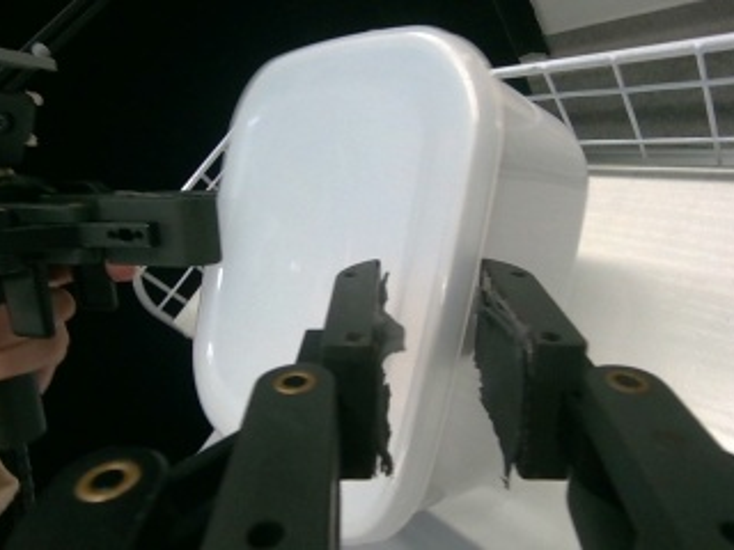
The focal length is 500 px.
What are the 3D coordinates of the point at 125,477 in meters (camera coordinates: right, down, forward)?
(-0.027, 0.023, 0.056)

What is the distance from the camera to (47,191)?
203mm

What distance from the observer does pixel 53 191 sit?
206mm

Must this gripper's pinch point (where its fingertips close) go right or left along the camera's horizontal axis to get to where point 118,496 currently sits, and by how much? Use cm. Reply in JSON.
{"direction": "left", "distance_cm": 4.0}

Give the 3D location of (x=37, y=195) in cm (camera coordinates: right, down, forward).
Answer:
(-12.8, -3.1, 19.9)

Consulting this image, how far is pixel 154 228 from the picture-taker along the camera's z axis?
17.2 centimetres

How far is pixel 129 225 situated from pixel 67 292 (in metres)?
0.069

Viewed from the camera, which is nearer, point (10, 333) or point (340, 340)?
point (340, 340)

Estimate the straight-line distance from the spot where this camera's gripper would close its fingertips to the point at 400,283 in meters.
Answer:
0.009

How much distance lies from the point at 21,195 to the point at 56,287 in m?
0.039

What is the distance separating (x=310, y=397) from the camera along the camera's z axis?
66 mm

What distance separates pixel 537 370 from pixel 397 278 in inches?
2.08

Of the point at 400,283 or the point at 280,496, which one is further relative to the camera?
the point at 400,283

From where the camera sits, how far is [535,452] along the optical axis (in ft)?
0.241

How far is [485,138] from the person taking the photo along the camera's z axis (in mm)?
122

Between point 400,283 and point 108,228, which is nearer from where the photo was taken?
point 400,283

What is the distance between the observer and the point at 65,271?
20.3 cm

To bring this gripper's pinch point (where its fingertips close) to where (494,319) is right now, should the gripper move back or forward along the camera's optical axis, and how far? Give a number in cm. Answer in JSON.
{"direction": "back", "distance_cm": 2.6}

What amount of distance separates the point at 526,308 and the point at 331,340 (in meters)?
0.032

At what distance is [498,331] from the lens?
8.4 centimetres

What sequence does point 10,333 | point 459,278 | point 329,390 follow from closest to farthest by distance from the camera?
point 329,390, point 459,278, point 10,333

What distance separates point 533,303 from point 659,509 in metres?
0.041

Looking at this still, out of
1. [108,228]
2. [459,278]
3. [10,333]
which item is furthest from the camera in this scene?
[10,333]

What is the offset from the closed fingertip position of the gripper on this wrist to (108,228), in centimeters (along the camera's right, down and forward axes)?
(-10.0, -2.2, 5.9)

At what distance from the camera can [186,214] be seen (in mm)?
171

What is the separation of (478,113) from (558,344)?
72 mm

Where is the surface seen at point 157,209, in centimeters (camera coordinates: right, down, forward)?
(-7.0, -2.2, 17.0)
